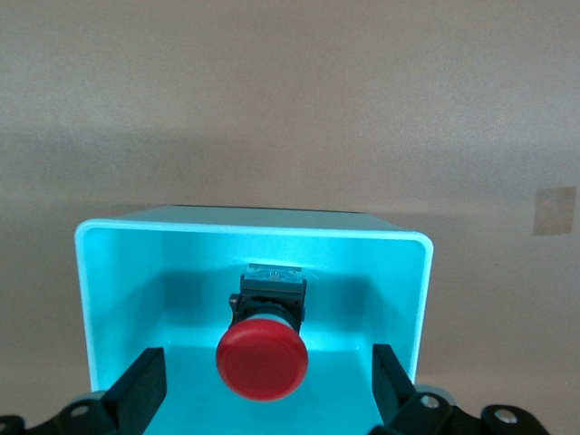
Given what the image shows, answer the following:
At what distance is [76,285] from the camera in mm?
225

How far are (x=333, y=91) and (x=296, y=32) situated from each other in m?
0.037

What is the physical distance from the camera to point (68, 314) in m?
0.229

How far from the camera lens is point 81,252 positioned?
0.139 metres

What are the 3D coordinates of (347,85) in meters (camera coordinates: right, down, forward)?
(0.031, -0.076, 0.196)

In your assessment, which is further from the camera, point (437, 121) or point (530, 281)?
point (530, 281)

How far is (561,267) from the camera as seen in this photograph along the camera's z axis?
0.225 m

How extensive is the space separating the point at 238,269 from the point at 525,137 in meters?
0.190

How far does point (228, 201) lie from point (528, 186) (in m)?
0.182

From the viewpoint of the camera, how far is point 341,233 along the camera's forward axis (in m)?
0.156

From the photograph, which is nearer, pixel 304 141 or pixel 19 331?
pixel 304 141

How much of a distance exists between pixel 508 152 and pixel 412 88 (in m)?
0.070

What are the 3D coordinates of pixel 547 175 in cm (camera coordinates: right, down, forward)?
(15.4, -2.8, 21.0)

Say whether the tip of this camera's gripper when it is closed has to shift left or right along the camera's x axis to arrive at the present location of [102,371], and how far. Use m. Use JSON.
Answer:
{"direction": "left", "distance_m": 0.075}

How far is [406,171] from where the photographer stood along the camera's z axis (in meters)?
0.209

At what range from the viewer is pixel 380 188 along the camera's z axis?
211 mm

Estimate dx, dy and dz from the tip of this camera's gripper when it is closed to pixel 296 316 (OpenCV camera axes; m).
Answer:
(0.012, -0.012, 0.022)

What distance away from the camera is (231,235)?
0.720ft

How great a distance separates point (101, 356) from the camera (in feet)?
0.511

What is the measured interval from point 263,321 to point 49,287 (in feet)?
0.531

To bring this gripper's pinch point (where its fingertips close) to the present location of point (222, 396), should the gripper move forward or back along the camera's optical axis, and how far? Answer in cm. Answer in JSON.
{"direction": "forward", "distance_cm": 3.9}

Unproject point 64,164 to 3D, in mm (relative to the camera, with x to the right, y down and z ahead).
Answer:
(-135, -34, 206)

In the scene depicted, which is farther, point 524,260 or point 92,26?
point 524,260

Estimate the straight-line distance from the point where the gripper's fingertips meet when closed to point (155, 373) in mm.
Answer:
51

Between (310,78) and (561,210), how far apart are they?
174 mm
